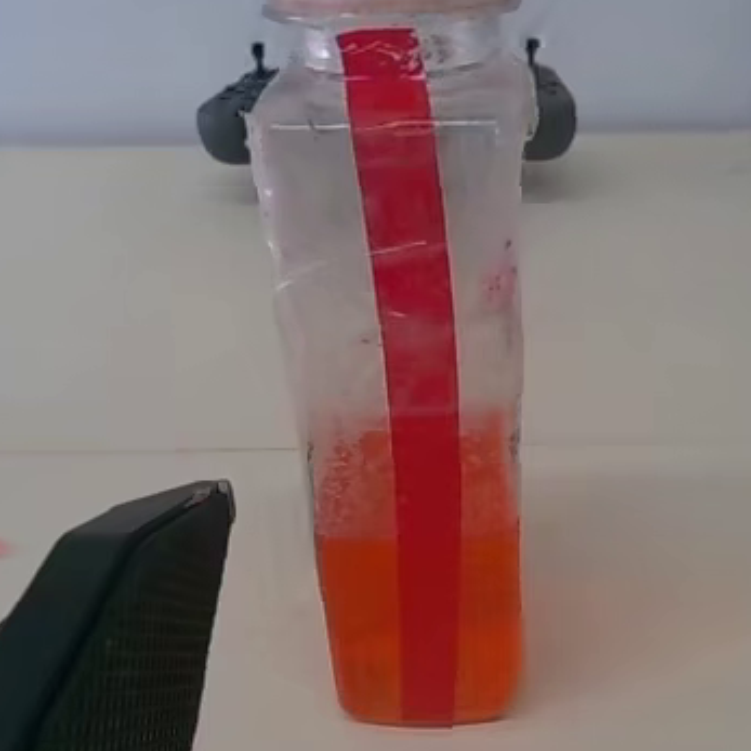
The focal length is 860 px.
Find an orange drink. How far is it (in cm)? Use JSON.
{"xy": [410, 624], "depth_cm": 17.4}
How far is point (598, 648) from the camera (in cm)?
20.7
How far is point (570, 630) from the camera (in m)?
0.21
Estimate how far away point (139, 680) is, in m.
0.07
